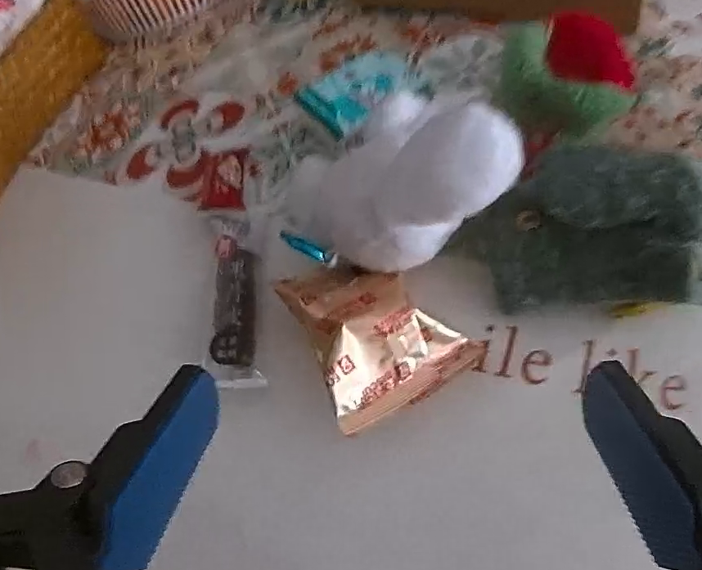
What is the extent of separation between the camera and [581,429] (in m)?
0.193

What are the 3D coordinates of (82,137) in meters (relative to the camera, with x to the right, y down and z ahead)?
(-0.236, -0.120, 0.380)

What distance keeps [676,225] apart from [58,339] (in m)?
0.338

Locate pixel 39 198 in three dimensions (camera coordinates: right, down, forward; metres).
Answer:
(-0.257, -0.063, 0.353)

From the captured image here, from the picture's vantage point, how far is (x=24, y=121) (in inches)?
14.70

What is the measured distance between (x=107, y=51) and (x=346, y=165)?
398 mm

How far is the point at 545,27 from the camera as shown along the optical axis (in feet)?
0.725

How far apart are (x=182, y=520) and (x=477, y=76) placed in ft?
1.034

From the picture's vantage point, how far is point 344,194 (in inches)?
8.07

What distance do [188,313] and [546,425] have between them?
0.621ft

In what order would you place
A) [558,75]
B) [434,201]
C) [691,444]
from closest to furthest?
[691,444]
[434,201]
[558,75]

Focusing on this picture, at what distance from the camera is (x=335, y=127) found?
0.898 ft

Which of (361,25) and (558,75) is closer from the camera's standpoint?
(558,75)

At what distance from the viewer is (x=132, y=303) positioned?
0.278 m

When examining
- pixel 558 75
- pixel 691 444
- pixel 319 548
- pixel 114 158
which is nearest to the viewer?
pixel 691 444

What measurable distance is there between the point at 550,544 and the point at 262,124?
0.980 ft

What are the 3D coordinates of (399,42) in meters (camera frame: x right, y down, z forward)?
(0.034, -0.180, 0.344)

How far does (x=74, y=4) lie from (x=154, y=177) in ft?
0.800

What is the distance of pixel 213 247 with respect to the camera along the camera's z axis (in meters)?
0.285

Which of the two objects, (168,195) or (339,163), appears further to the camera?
(168,195)

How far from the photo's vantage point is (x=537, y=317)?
22.2cm

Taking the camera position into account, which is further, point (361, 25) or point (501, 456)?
point (361, 25)

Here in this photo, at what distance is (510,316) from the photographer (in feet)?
0.739
